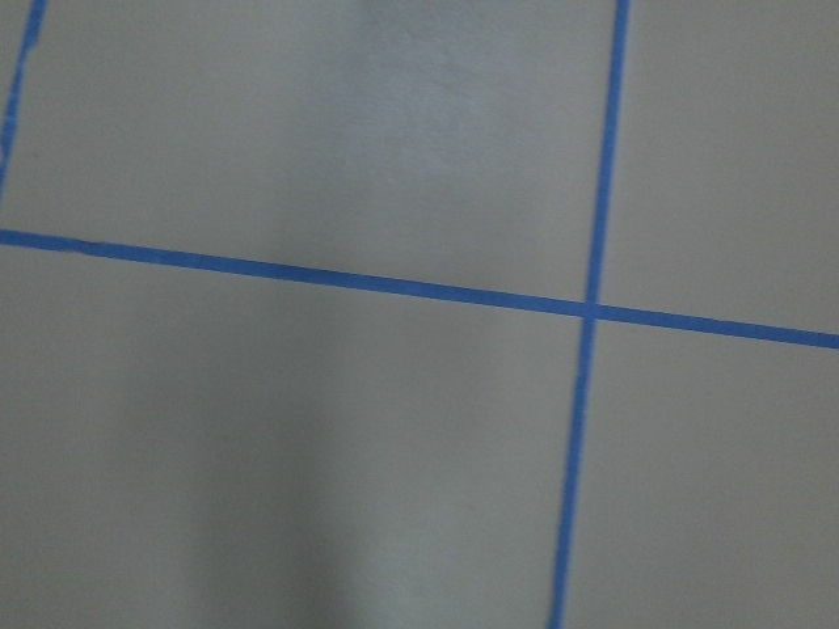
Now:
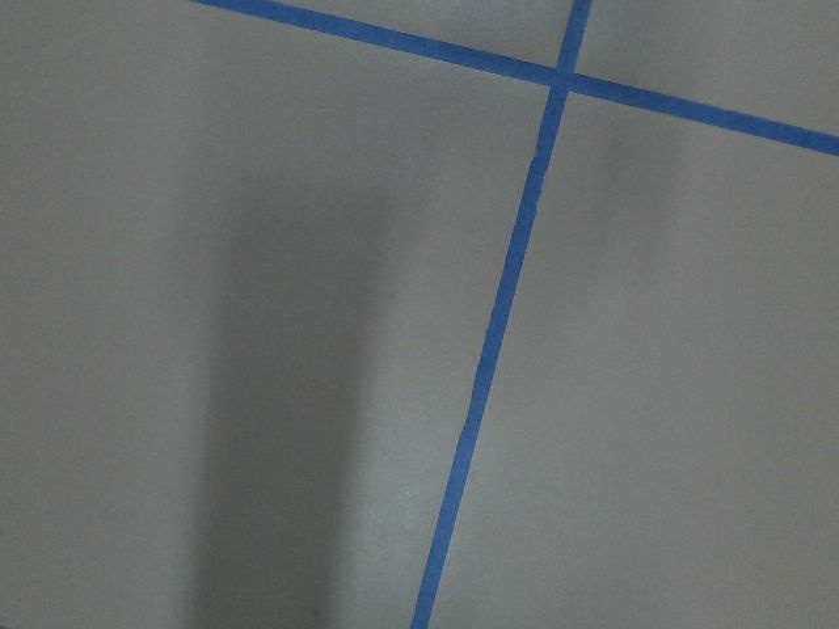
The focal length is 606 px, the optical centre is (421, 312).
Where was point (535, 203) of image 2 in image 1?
[585, 412]
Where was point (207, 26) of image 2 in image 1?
[295, 298]
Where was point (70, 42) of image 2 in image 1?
[173, 323]
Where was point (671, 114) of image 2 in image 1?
[679, 328]
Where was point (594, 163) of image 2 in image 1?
[626, 373]
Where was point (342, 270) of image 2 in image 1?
[432, 491]
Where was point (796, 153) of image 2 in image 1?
[778, 347]
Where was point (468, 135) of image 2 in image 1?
[523, 363]
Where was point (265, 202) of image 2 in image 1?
[358, 440]
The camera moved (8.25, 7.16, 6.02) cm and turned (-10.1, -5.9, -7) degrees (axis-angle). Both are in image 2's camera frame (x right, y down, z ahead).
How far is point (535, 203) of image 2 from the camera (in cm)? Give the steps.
In image 1: (585, 412)
Lens distortion: small
With the camera's turn undone = (585, 412) rotated by (10.1, 5.9, 7) degrees = (643, 329)
Parallax in y = 329 − 203 = 126 px
Pixels from centre = 329 − 312 = 17 px
Depth = (focal length × move down − pixels from centre × move ahead) ÷ parallax = (606 × 7.16 − 17 × 6.02) ÷ 126 = (4338.96 − 102.34) ÷ 126 = 4236.62 ÷ 126 = 33.6 cm
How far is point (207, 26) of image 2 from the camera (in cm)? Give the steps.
In image 1: (295, 298)
Lens distortion: small
With the camera's turn undone = (295, 298) rotated by (10.1, 5.9, 7) degrees = (366, 179)
Parallax in x = 366 − 207 = 159 px
Pixels from centre = 366 − 421 = -55 px
Depth = (focal length × move right − pixels from centre × move ahead) ÷ parallax = (606 × 8.25 − (-55) × 6.02) ÷ 159 = (4999.5 − (-331.1)) ÷ 159 = 5330.6 ÷ 159 = 33.5 cm
